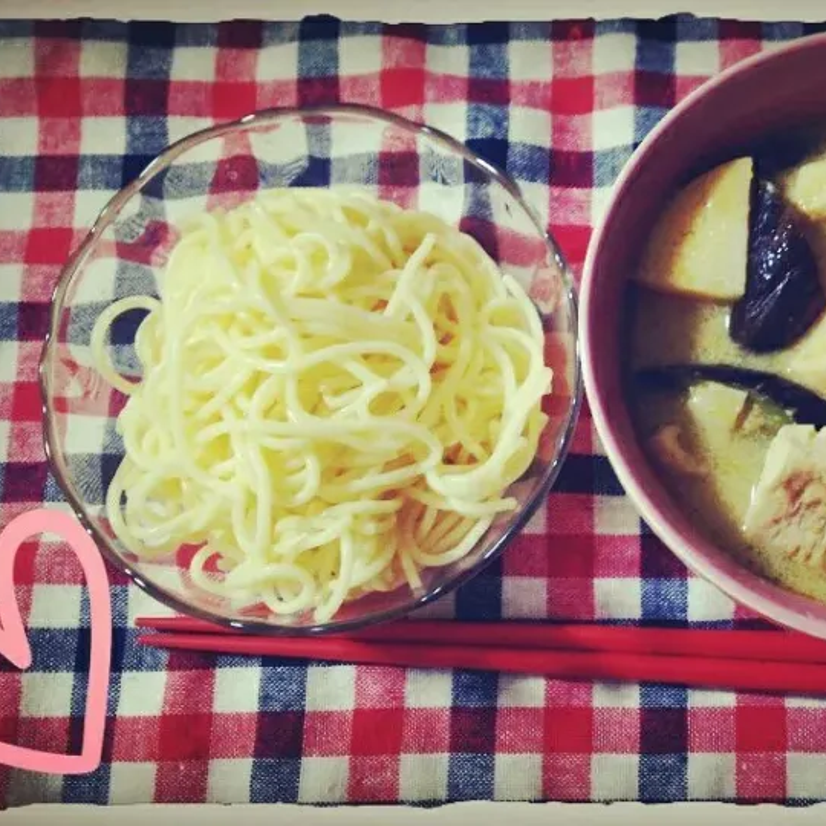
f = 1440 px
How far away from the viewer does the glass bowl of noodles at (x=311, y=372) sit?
About 328 mm from the camera.

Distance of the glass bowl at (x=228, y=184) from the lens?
Estimated at 361 mm.

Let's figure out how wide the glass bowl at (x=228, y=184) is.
Looks like 132 mm.

